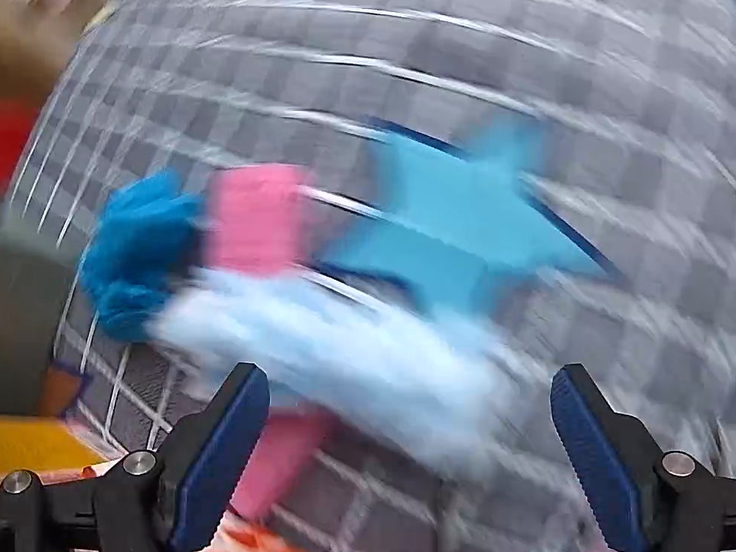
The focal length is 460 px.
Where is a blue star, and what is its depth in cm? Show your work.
Pixel: (460, 230)
Opposite edges: (463, 151), (468, 314)
Apparent size = √((468 - 463)² + (314 - 151)²) = 163 px
Real size ≈ 7.8 cm
Distance from the camera = focal length × real size / apparent size = 460 × 7.8 / 163 = 22.0 cm
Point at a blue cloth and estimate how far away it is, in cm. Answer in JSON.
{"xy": [143, 237], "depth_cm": 23.5}
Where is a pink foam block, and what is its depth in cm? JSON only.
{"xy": [255, 237], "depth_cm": 23.5}
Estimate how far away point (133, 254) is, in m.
0.237
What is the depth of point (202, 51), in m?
0.293
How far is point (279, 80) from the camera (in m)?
0.264
